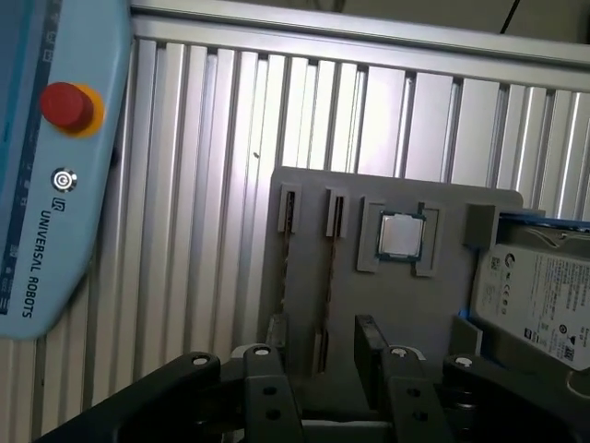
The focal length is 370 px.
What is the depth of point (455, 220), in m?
0.293
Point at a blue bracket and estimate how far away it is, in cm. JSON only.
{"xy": [467, 334], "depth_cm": 27.8}
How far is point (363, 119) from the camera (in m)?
0.292
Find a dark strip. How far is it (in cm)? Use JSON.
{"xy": [285, 278], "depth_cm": 29.2}
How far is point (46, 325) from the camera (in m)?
0.265
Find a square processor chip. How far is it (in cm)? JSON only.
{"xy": [401, 236], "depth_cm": 28.2}
